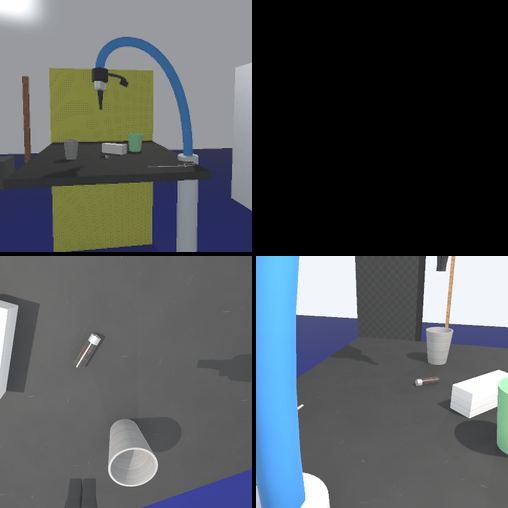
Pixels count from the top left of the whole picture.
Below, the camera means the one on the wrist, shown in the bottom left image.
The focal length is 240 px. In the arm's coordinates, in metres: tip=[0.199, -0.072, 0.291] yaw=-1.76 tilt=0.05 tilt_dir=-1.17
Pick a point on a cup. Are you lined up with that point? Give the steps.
Cup: pixel (130, 461)
Where the gripper would land: (85, 363)
Gap right in the image ≈ 0.064 m
Gap up in the image ≈ -0.147 m
Image right, in the arm's axes = (cos(yaw), sin(yaw)) = (cos(-1.76), sin(-1.76)) = (-0.188, -0.982)
Image up, in the arm's axes = (-sin(yaw), cos(yaw)) = (0.982, -0.188)
Move = gap right * image right + gap up * image up = 0.064 * (-0.188, -0.982) + (-0.147) * (0.982, -0.188) = (-0.156, -0.035) m
Goal = tip + move = (0.199, -0.072) + (-0.156, -0.035) = (0.043, -0.107) m
Distance to move = sqrt((-0.156)^2 + (-0.035)^2) = 0.160 m
Lined up (within 0.02 m)? 0.160 >= 0.02, so no
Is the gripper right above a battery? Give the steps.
Battery: pixel (87, 351)
Where the gripper would land: (85, 363)
Gap right in the image ≈ 0.003 m
Gap up in the image ≈ 0.019 m
Image right, in the arm's axes = (cos(yaw), sin(yaw)) = (cos(-1.76), sin(-1.76)) = (-0.188, -0.982)
Image up, in the arm's axes = (-sin(yaw), cos(yaw)) = (0.982, -0.188)
Move = gap right * image right + gap up * image up = 0.003 * (-0.188, -0.982) + 0.019 * (0.982, -0.188) = (0.018, -0.007) m
Goal = tip + move = (0.199, -0.072) + (0.018, -0.007) = (0.217, -0.079) m
Distance to move = sqrt(0.018^2 + (-0.007)^2) = 0.019 m
Lined up (within 0.02 m)? 0.019 < 0.02, so yes
